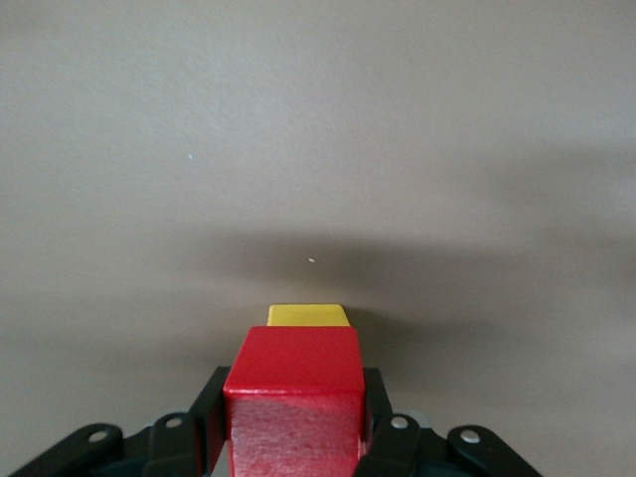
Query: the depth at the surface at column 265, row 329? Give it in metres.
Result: Approximately 0.18 m.
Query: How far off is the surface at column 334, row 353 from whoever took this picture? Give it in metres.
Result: Approximately 0.16 m.
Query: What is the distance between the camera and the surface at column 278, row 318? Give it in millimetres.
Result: Approximately 237 mm.
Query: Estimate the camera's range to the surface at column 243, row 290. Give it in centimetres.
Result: Approximately 26 cm.
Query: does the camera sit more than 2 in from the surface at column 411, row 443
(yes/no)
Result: Yes.
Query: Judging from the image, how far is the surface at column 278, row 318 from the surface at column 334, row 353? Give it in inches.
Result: Approximately 3 in.
